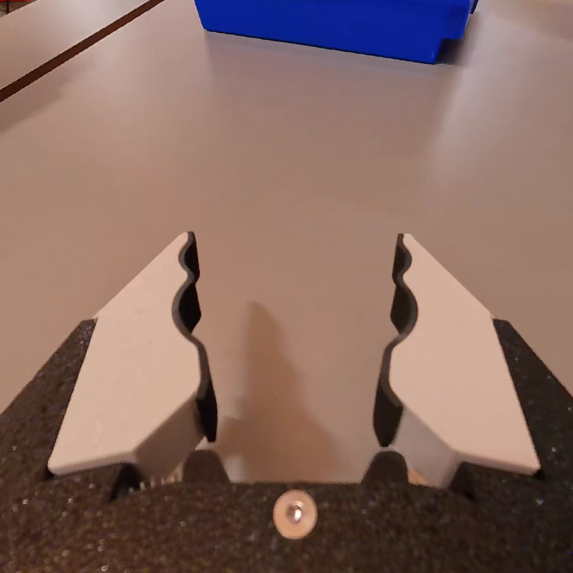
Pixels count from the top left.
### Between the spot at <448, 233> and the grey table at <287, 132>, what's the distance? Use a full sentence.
The grey table at <287, 132> lies at a distance from the spot at <448, 233> of about 0.154 metres.

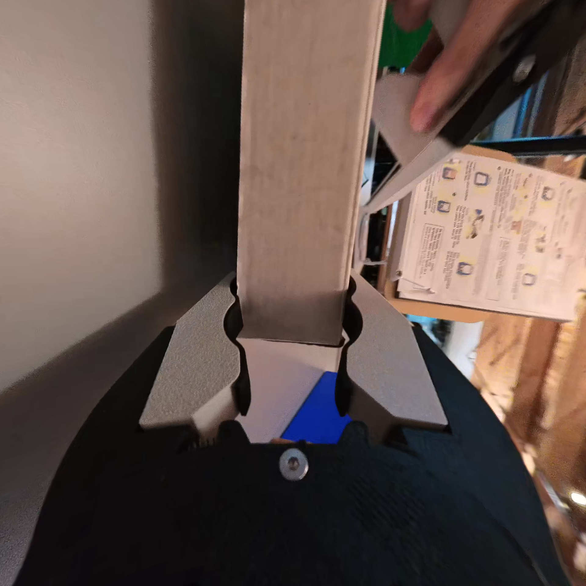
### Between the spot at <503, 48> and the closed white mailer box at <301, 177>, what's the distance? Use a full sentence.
The closed white mailer box at <301, 177> lies at a distance from the spot at <503, 48> of about 0.111 metres.

